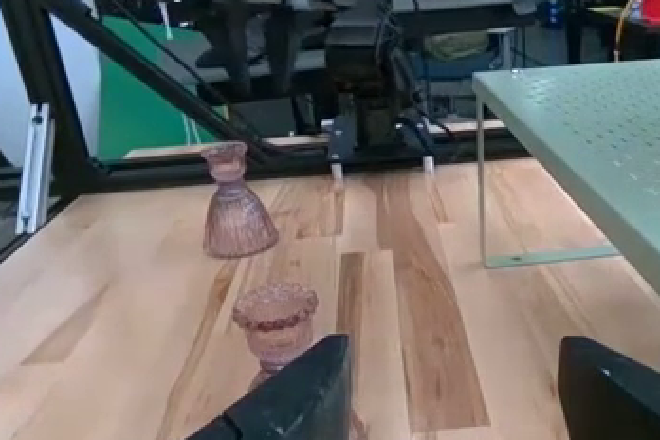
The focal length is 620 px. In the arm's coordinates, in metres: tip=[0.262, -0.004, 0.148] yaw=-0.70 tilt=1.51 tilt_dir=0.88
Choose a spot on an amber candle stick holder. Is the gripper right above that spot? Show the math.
Amber candle stick holder: at (275, 308)
Spot straight below the gripper: below the image
Offset right in the image ~ -0.077 m
Offset up in the image ~ 0.157 m
Image right, in the arm's axes = (cos(yaw), sin(yaw)) = (cos(-0.70), sin(-0.70)) = (0.765, -0.644)
Image up, in the arm's axes = (-sin(yaw), cos(yaw)) = (0.644, 0.765)
Move = offset right * image right + offset up * image up = -0.077 * (0.765, -0.644) + 0.157 * (0.644, 0.765) = (0.042, 0.170) m
Goal = tip + move = (0.262, -0.004) + (0.042, 0.170) = (0.304, 0.166) m
Distance to move = sqrt(0.042**2 + 0.170**2) = 0.175 m
Lined up (within 0.02 m)? 0.175 >= 0.02, so no
